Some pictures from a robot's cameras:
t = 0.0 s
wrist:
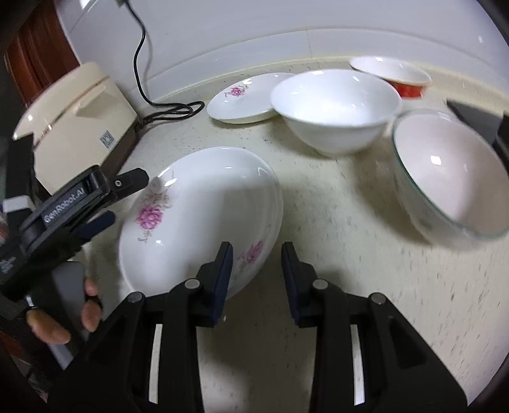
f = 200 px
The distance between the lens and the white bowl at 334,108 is 175 mm.
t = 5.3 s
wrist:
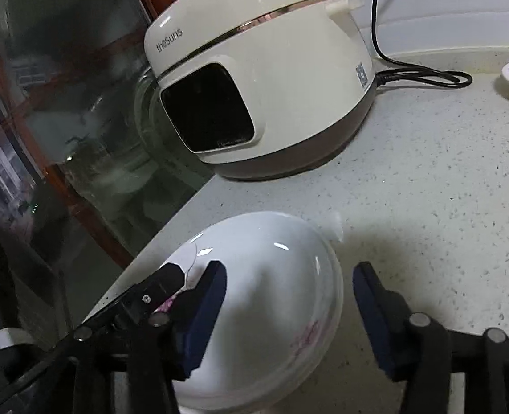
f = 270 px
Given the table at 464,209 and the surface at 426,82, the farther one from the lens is the surface at 426,82.
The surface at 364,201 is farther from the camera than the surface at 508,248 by 98 mm.
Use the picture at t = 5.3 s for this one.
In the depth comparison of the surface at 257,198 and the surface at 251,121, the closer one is the surface at 251,121.
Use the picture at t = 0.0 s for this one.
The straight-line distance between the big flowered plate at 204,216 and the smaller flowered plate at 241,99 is 218 mm.
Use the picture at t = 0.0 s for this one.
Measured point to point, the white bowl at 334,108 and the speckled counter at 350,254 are 144 mm apart.
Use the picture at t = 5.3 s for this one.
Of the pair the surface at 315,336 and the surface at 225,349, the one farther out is the surface at 225,349.
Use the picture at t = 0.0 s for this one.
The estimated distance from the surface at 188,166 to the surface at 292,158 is 107 mm.
